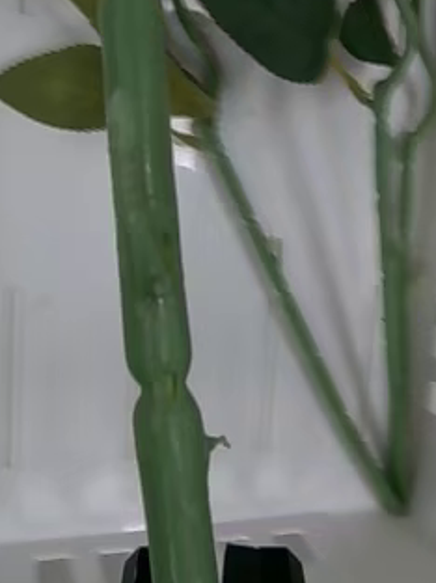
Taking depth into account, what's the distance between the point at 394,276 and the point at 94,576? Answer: My estimate is 17.2 centimetres.
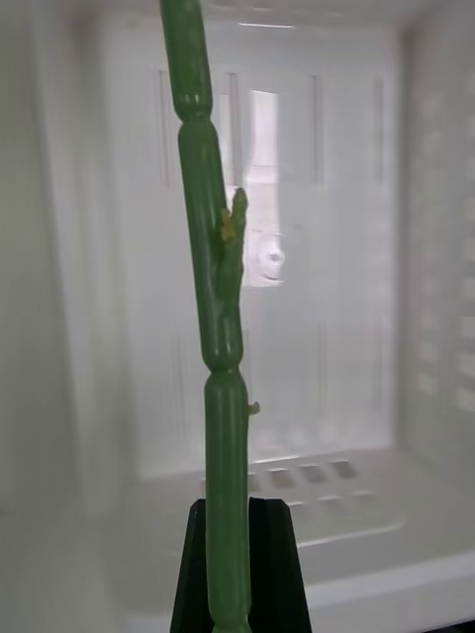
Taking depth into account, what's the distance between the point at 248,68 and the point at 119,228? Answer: My estimate is 13.8 centimetres.
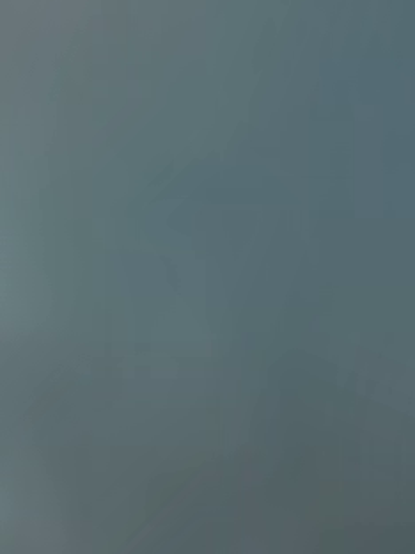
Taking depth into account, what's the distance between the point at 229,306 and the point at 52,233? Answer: My estimate is 2.5 centimetres.
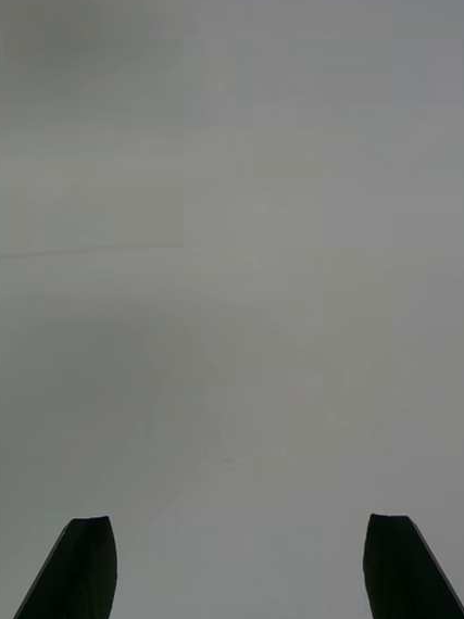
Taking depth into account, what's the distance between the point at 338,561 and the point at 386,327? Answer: My estimate is 17.8 centimetres.
